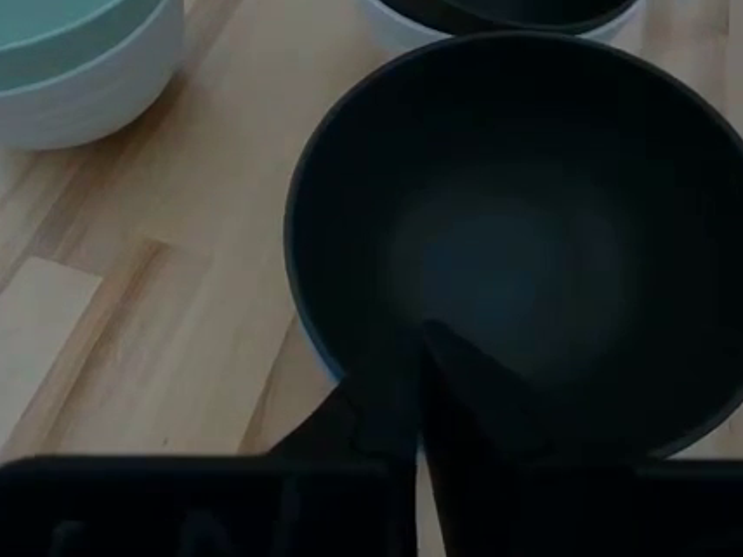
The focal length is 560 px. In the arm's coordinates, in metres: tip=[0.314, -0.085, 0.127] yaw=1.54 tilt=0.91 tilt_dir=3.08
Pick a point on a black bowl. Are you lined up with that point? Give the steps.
Black bowl: pixel (532, 203)
Where the gripper would land if it went straight down: (387, 484)
Error right in the picture: about 0.055 m
Error up in the picture: about 0.095 m
Picture right, in the arm's axes = (cos(yaw), sin(yaw)) = (cos(1.54), sin(1.54)) = (0.031, 1.000)
Picture up, in the arm's axes = (-sin(yaw), cos(yaw)) = (-1.000, 0.031)
Move = error right * picture right + error up * picture up = 0.055 * (0.031, 1.000) + 0.095 * (-1.000, 0.031) = (-0.093, 0.058) m
Goal = tip + move = (0.314, -0.085) + (-0.093, 0.058) = (0.221, -0.027) m
Distance to move = sqrt((-0.093)^2 + 0.058^2) = 0.110 m
Lined up (within 0.02 m)? 0.110 >= 0.02, so no
